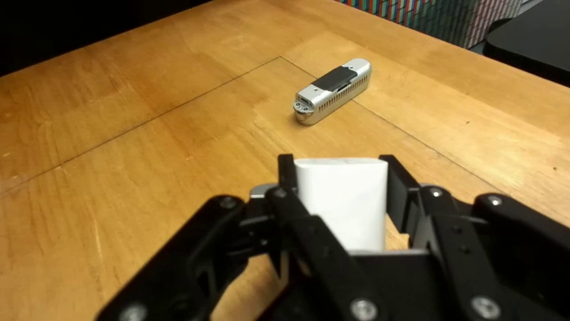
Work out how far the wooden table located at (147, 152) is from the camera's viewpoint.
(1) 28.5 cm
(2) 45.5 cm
1
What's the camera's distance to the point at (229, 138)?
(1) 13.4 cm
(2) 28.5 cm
2
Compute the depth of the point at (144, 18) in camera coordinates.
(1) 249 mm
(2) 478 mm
2
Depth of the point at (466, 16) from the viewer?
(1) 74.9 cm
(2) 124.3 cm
2
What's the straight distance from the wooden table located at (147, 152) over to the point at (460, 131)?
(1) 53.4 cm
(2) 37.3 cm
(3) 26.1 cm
3
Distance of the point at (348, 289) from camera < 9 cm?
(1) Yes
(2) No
1
